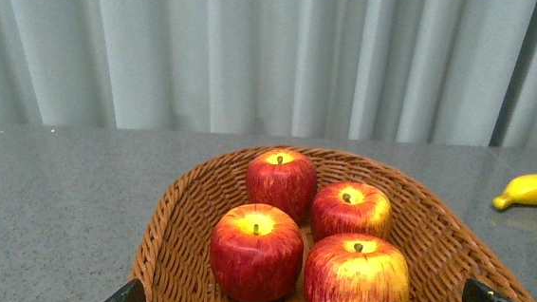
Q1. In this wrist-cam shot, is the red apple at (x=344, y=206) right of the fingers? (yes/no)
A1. yes

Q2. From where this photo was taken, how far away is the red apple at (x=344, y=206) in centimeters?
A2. 30.5

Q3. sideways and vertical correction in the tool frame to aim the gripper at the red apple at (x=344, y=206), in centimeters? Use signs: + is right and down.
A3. (5.7, 8.4)

